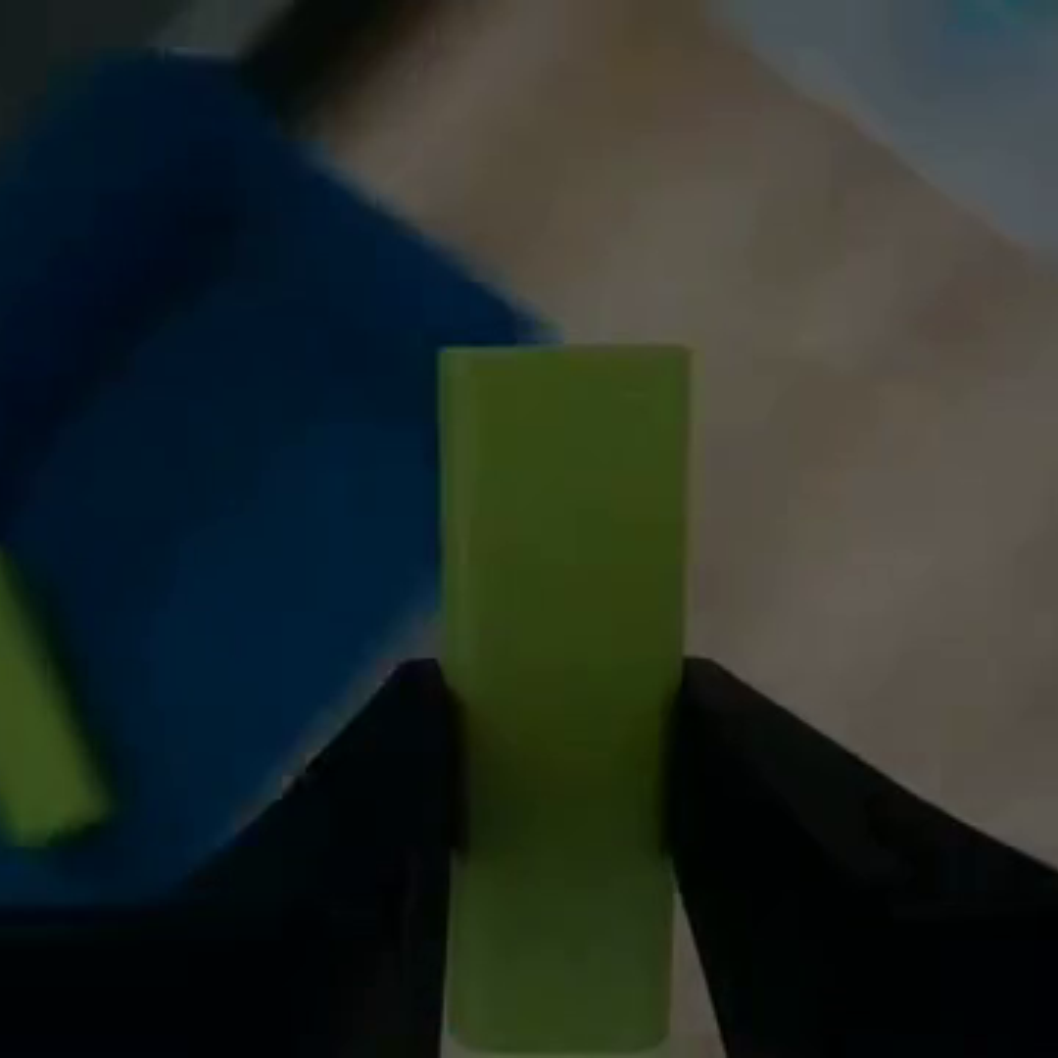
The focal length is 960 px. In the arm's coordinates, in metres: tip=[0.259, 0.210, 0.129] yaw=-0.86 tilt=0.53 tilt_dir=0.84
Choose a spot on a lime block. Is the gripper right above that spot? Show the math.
Lime block: at (559, 648)
Where the gripper would land: (564, 704)
Gap right in the picture ≈ 0.000 m
Gap up in the picture ≈ 0.006 m
Picture right, in the arm's axes = (cos(yaw), sin(yaw)) = (cos(-0.86), sin(-0.86)) = (0.652, -0.758)
Picture up, in the arm's axes = (-sin(yaw), cos(yaw)) = (0.758, 0.652)
Move = gap right × picture right + gap up × picture up = 0.000 × (0.652, -0.758) + 0.006 × (0.758, 0.652) = (0.005, 0.004) m
New position = tip + move = (0.259, 0.210) + (0.005, 0.004) = (0.264, 0.214) m
Length of the move = √(0.005² + 0.004²) = 0.006 m
Lined up (within 0.02 m)? 0.006 < 0.02, so yes
